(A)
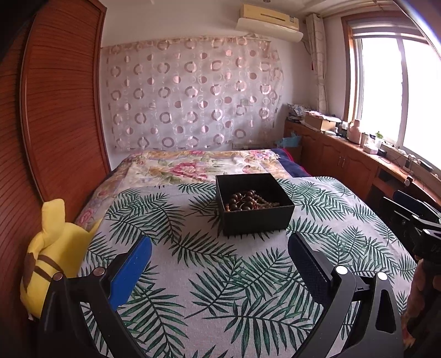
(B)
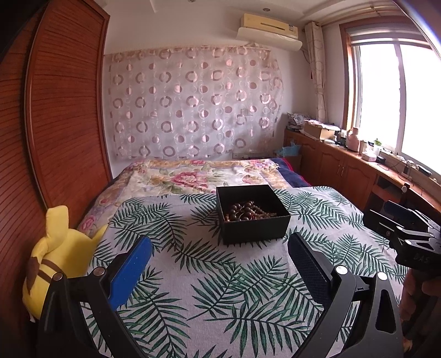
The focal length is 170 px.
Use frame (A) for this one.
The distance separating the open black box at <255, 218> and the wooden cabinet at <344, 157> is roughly 1.47 m.
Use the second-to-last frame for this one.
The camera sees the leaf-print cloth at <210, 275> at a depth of 0.22 m.
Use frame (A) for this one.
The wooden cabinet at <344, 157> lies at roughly 1.22 m from the camera.
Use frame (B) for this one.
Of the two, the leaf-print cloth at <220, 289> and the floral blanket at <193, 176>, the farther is the floral blanket.
